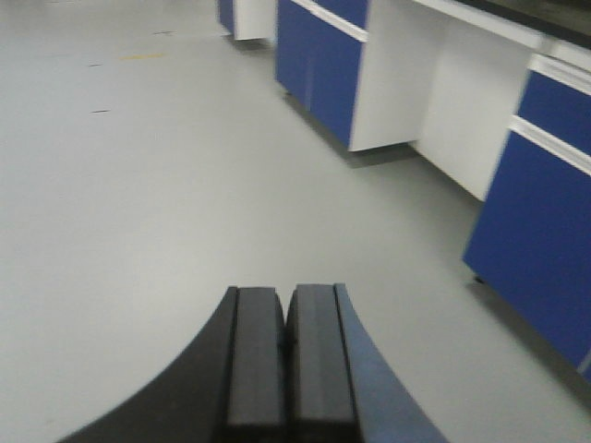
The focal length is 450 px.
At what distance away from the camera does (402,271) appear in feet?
4.513

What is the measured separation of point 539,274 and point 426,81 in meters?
0.941

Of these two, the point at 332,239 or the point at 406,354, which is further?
the point at 332,239

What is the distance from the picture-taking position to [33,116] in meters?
2.097

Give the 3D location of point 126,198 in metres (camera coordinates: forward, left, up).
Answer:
(1.617, 0.559, 0.007)

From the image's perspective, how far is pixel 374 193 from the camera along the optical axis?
171.8 cm

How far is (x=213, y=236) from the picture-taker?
1466 millimetres

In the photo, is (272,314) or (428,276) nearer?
(272,314)

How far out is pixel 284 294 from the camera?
4.274ft

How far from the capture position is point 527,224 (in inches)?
41.86

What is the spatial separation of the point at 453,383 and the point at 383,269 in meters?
0.387

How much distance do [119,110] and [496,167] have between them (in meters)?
1.728

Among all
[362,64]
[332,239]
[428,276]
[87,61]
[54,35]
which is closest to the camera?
[428,276]

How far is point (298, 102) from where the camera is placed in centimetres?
233.5

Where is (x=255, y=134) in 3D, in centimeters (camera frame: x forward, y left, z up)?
(205.4, 13.4, 30.2)

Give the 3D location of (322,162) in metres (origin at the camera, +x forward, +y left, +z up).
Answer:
(1.880, -0.156, 0.158)

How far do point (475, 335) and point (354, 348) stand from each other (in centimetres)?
124.2

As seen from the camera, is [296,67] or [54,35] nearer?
[296,67]

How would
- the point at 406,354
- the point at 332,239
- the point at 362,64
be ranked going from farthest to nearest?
1. the point at 362,64
2. the point at 332,239
3. the point at 406,354

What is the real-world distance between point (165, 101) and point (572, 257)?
1905 mm

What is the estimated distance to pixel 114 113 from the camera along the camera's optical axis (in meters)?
2.161

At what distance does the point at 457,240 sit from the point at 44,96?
2.031 meters

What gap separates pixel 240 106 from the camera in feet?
7.514
